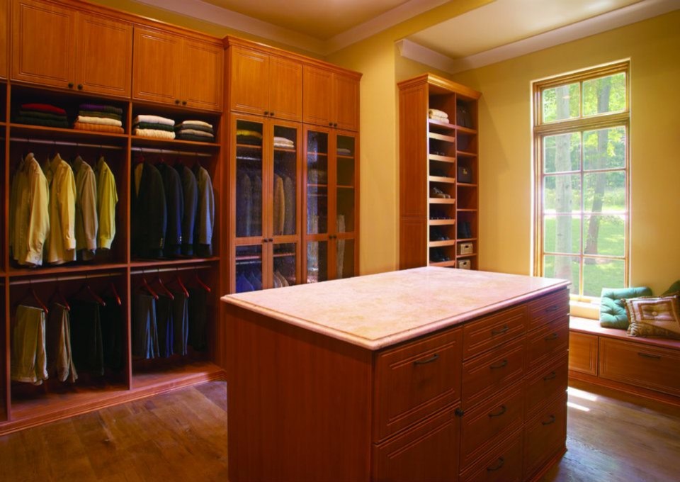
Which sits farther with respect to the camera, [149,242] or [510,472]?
[149,242]

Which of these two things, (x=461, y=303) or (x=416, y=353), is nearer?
(x=416, y=353)

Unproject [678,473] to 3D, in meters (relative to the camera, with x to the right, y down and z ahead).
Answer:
(1.73, 1.19, 2.24)

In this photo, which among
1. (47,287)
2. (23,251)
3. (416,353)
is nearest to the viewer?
(416,353)

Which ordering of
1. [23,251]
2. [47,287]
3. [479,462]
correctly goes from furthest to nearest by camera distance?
[47,287] > [23,251] > [479,462]

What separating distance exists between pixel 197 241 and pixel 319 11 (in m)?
2.32

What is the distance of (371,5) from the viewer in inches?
151

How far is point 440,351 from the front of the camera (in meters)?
1.57

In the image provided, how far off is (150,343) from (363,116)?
9.27 ft

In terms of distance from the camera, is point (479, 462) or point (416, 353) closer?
point (416, 353)

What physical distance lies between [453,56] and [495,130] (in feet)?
2.89

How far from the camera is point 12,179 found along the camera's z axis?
293cm

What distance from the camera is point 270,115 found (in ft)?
12.0

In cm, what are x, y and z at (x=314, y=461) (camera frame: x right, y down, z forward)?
(-9, 77, 152)

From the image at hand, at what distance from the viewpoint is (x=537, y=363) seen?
84.9 inches

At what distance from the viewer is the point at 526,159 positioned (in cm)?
417

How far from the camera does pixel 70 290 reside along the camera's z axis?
3.29m

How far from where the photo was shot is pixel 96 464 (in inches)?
90.6

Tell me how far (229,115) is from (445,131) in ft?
6.75

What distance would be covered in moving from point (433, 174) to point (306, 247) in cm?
140

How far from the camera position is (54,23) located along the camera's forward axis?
275 cm

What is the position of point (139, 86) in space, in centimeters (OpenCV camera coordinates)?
(-142, -109, 310)

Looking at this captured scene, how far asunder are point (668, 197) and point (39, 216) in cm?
444
